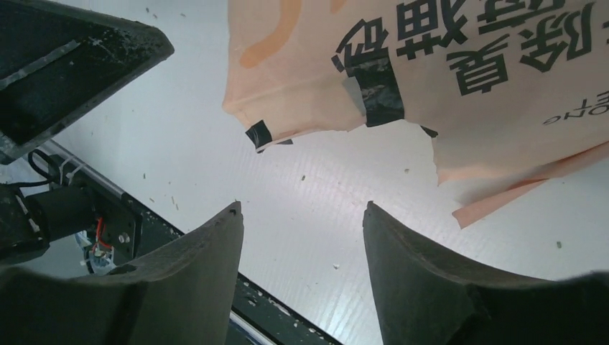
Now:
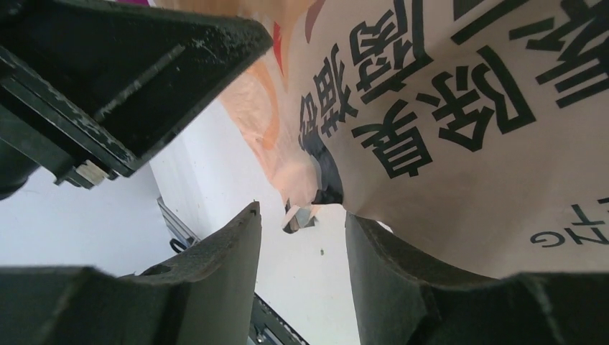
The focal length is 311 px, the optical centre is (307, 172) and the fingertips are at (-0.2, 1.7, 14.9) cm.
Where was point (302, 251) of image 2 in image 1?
[274, 176]
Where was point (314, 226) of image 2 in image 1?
[292, 145]
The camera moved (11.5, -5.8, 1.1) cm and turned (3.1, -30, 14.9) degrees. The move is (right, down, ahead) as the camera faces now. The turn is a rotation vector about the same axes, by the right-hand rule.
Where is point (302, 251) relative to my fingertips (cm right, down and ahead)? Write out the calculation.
In image 1: (274, 176)
Lens distortion: small
Without the rotation = (274, 176) rotated by (-3.1, 30, -14.9) degrees = (448, 180)
Parallax in x = 448 - 302 = 146 px
Pixels from centre = 448 - 307 = 141 px
Depth = (focal length × move right - pixels from centre × move ahead) / parallax = (311 × 11.5 - 141 × 1.1) / 146 = (3576.5 - 155.1) / 146 = 3421.4 / 146 = 23.4 cm
Right of the camera = (x - centre x) × depth / focal length = (302 - 307) × 23.4 / 311 = -0.4 cm
Down from the camera = (y - centre y) × depth / focal length = (251 - 172) × 23.4 / 311 = 5.9 cm
From the fingertips = (right, down, depth) - fingertips = (-0.4, 5.9, 23.4) - (-0.2, 1.7, 14.9) = (-0.2, 4.2, 8.5) cm
Would the fingertips close on that exact spot? no
